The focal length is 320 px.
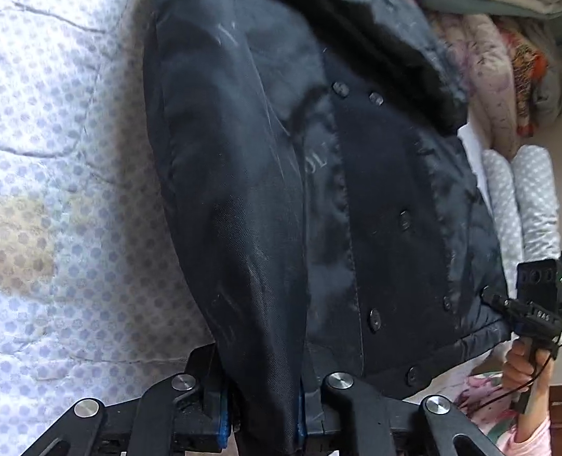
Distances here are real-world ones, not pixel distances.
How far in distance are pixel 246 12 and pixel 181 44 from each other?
109 millimetres

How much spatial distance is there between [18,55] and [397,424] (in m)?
0.190

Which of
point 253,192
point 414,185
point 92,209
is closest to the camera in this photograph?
point 253,192

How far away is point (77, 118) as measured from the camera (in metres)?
0.110

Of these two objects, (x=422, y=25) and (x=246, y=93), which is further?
(x=422, y=25)

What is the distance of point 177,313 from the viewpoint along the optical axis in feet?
0.438

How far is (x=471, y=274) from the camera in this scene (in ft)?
1.056

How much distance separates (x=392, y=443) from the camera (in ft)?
0.165

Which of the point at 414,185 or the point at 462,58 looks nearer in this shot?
the point at 414,185

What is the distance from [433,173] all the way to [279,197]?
0.309 m

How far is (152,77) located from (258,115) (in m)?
0.043

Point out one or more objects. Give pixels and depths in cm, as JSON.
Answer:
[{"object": "coat", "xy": [320, 147], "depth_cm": 18.7}]

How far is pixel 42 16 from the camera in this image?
0.096m

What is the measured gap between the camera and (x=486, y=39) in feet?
2.092

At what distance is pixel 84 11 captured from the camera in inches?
4.47

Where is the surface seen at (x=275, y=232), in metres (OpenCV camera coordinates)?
(-0.002, 0.001, 0.083)

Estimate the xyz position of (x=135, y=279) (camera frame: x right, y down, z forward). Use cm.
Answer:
(-6.0, 2.1, 12.2)

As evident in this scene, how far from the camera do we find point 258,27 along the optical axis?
0.173 metres
